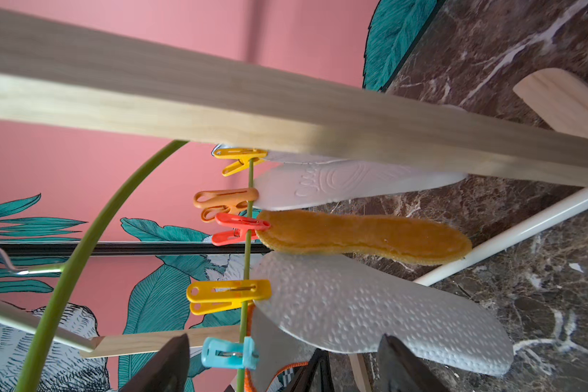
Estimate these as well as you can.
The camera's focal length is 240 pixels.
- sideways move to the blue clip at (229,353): left by 0.034 meters
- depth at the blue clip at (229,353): 0.158 meters
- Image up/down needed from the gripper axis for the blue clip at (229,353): down
